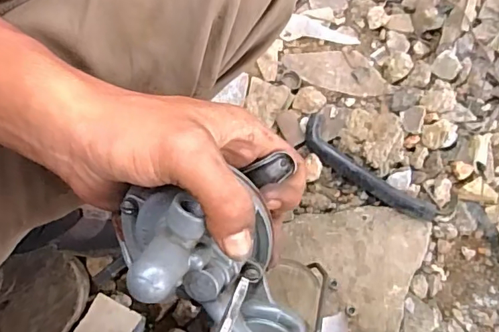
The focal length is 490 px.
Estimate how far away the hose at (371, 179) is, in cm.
67.1
